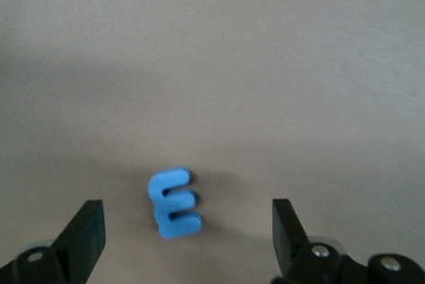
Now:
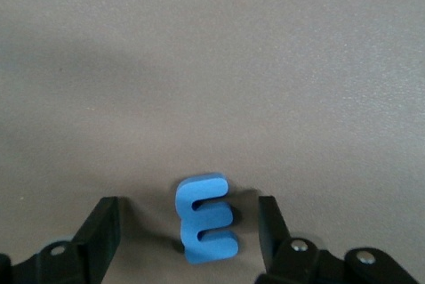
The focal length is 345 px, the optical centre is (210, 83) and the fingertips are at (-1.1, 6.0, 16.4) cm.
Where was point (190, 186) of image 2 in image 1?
[160, 177]
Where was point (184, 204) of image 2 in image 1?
[155, 192]
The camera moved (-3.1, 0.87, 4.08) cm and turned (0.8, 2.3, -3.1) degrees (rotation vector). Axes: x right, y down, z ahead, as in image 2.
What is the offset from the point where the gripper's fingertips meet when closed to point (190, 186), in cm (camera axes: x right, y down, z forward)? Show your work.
Match in image 1: (160, 177)
Lens distortion: small
With the camera's turn undone = (160, 177) rotated by (-0.8, -2.3, 3.1) degrees = (140, 180)
Shift in x = 140 - 190 = -50 px
Pixels from centre = 140 - 210 = -70 px
Depth = (focal length * move right - pixels from centre * move ahead) / shift = (345 * (-3.1) - (-70) * 4.08) / (-50) = (-1069.5 - (-285.6)) / (-50) = -783.9 / (-50) = 15.7 cm
Right of the camera = (x - centre x) * depth / focal length = (190 - 210) * 15.7 / 345 = -0.9 cm
Down from the camera = (y - centre y) * depth / focal length = (186 - 83) * 15.7 / 345 = 4.7 cm
Offset = (right, down, depth) - fingertips = (-0.9, 4.7, 15.7) - (-1.1, 6.0, 16.4) = (0.2, -1.3, -0.7) cm
Is that point where the fingertips would close? maybe
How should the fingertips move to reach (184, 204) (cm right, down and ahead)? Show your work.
Match in image 1: (155, 192)
Lens distortion: small
With the camera's turn undone = (155, 192) rotated by (-0.8, -2.3, 3.1) degrees = (134, 195)
Shift in x = 134 - 184 = -50 px
Pixels from centre = 134 - 210 = -76 px
Depth = (focal length * move right - pixels from centre * move ahead) / shift = (345 * (-3.1) - (-76) * 4.08) / (-50) = (-1069.5 - (-310.08)) / (-50) = -759.42 / (-50) = 15.2 cm
Right of the camera = (x - centre x) * depth / focal length = (184 - 210) * 15.2 / 345 = -1.1 cm
Down from the camera = (y - centre y) * depth / focal length = (204 - 83) * 15.2 / 345 = 5.3 cm
Offset = (right, down, depth) - fingertips = (-1.1, 5.3, 15.2) - (-1.1, 6.0, 16.4) = (0.0, -0.7, -1.2) cm
Is that point where the fingertips would close? yes
